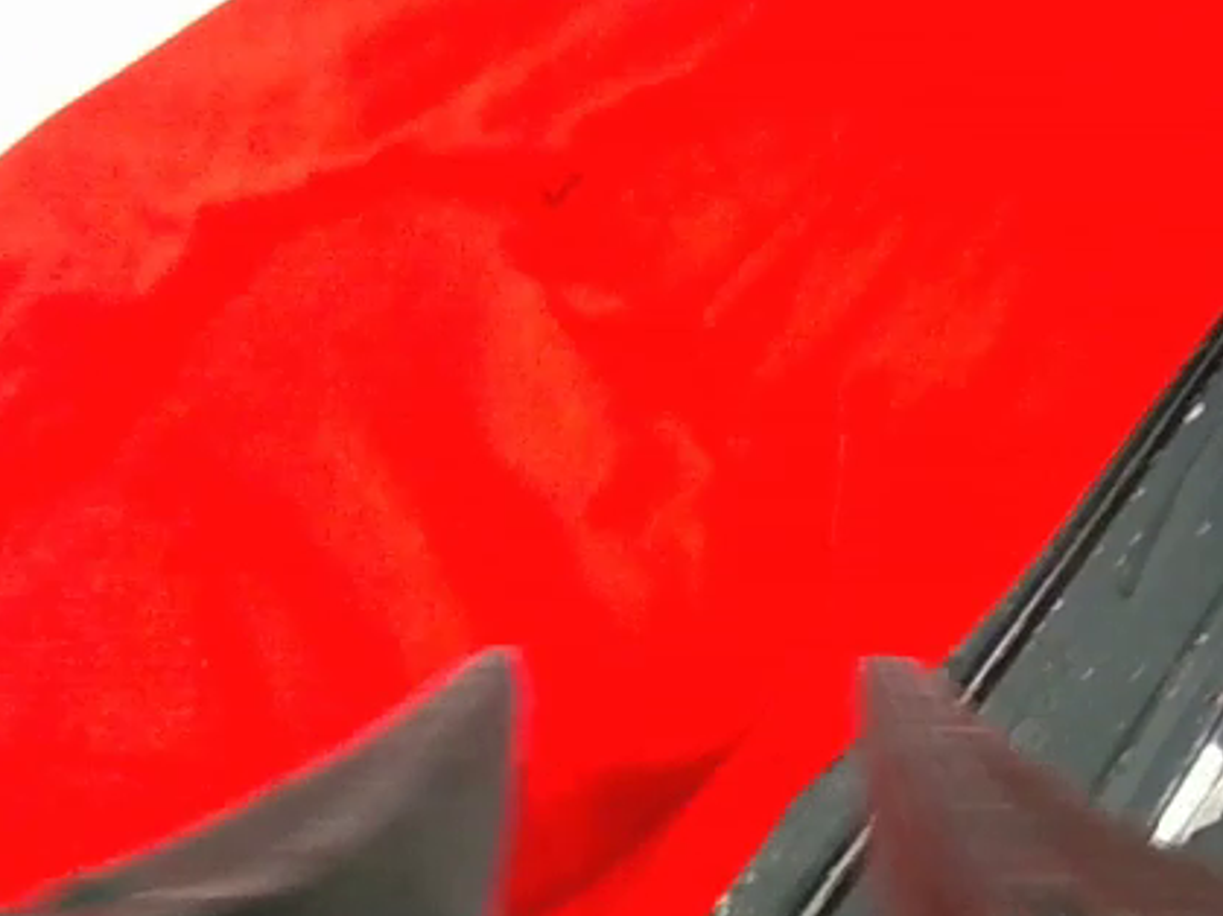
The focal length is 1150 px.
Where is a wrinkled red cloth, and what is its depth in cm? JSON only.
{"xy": [652, 266], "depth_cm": 30.4}
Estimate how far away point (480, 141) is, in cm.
29.8
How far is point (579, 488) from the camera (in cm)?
28.7
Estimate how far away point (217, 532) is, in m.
0.26
